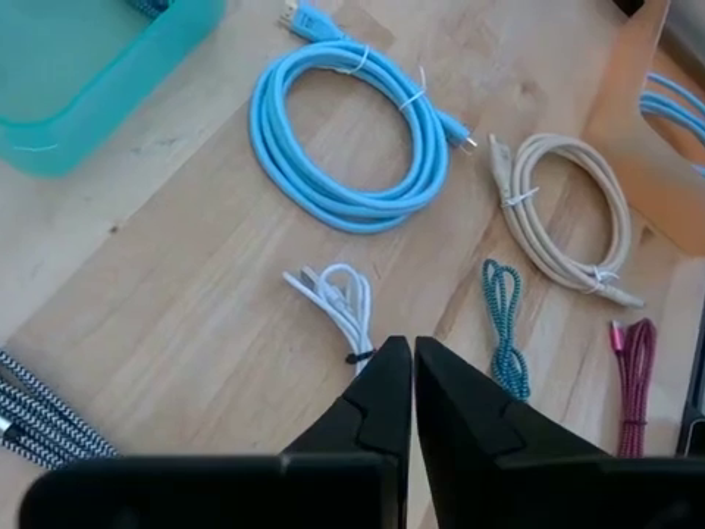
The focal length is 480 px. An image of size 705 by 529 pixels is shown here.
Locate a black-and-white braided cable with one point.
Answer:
(16, 404)

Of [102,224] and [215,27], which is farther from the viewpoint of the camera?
[215,27]

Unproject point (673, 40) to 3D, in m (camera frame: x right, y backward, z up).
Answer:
(0.372, -0.538, 0.260)

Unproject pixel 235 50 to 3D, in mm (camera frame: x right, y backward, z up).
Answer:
(-78, -319, 142)

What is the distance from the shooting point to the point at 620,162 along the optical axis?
1.321ft

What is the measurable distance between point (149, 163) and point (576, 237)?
0.331 m

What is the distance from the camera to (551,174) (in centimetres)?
40.6

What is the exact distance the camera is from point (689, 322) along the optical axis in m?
0.423

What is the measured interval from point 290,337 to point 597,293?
24.9cm

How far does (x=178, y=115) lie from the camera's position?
0.290m

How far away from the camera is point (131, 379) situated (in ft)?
0.785

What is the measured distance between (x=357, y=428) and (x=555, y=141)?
0.379 meters

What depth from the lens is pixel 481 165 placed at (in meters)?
0.376

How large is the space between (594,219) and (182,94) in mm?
344

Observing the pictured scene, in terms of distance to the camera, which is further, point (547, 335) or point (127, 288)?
point (547, 335)

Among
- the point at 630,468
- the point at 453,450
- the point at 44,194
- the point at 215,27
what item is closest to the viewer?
the point at 630,468

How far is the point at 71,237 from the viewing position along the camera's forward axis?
248mm

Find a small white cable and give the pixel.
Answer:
(340, 300)

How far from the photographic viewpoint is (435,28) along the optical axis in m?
0.402
